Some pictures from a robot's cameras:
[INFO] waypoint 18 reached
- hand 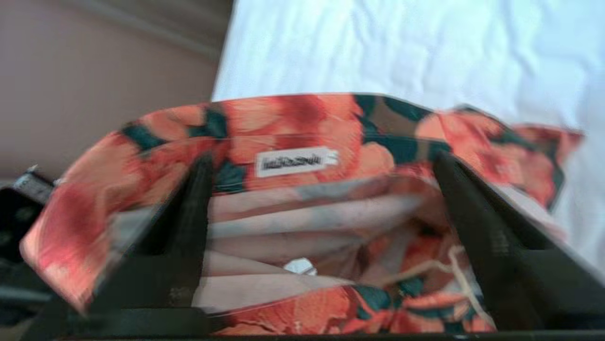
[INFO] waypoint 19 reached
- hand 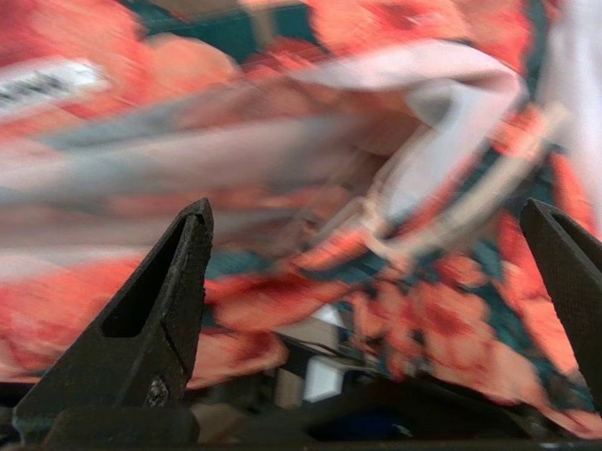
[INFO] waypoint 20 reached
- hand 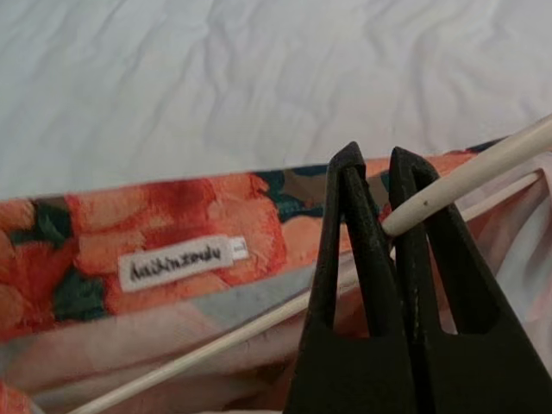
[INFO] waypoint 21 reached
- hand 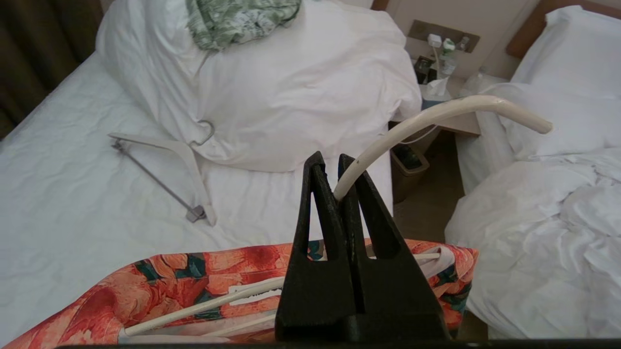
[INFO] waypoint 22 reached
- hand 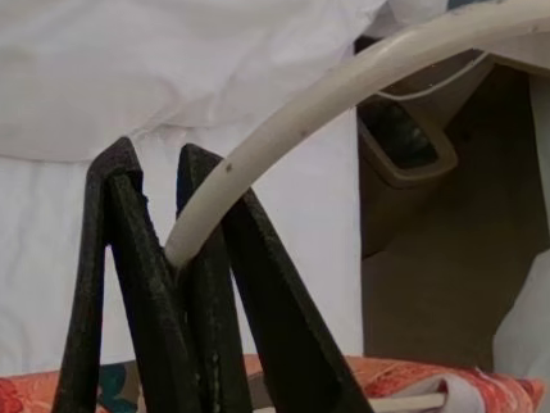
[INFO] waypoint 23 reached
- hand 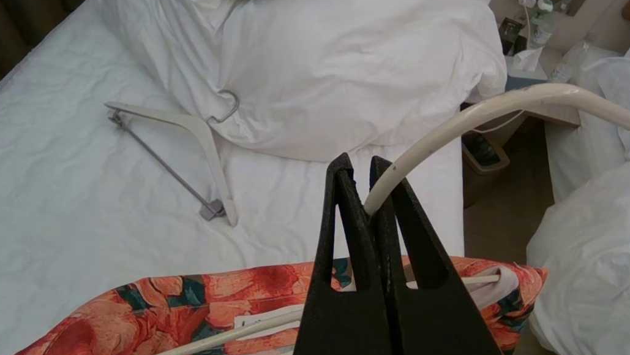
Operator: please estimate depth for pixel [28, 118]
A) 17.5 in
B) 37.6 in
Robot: B)
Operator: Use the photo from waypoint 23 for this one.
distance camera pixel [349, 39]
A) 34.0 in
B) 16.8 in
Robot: A)
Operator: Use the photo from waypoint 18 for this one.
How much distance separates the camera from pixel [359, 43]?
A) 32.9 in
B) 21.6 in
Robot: B)
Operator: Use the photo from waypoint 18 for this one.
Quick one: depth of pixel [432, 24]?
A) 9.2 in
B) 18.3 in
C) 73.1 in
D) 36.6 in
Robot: B)
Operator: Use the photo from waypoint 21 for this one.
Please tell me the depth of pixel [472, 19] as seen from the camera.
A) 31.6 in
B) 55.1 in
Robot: B)
